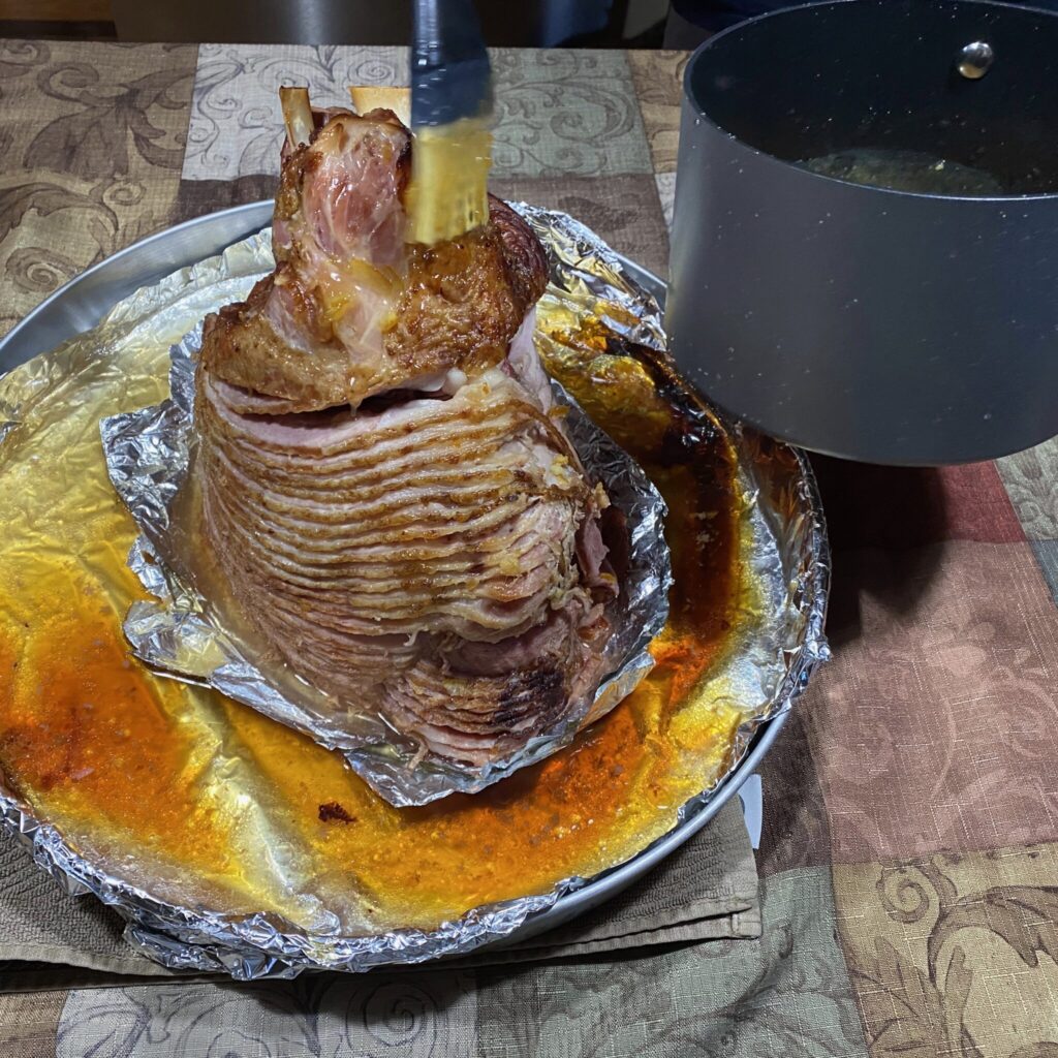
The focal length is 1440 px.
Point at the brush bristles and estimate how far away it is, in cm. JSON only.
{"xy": [448, 180], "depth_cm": 52.5}
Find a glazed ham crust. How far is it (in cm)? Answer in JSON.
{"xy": [402, 460], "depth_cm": 53.1}
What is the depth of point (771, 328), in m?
0.564
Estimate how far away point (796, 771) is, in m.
0.630
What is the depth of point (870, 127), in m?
0.630
